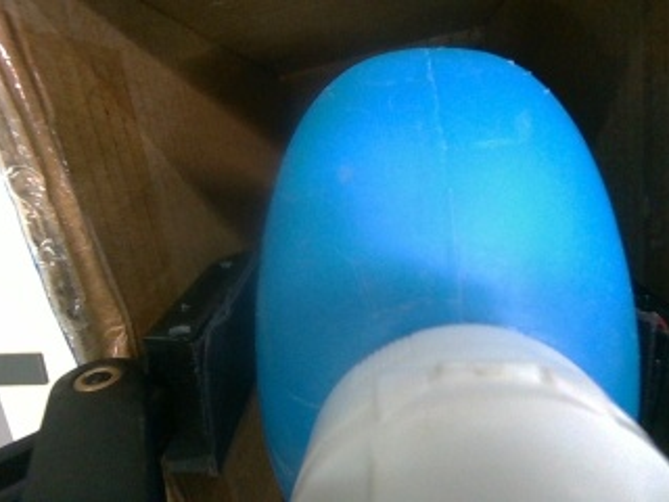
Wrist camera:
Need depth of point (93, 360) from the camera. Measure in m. 0.064m
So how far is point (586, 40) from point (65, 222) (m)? 0.108m
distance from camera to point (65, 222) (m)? 0.066m
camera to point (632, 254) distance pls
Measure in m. 0.087m
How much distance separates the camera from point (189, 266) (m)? 0.086m
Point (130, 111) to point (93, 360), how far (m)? 0.046m
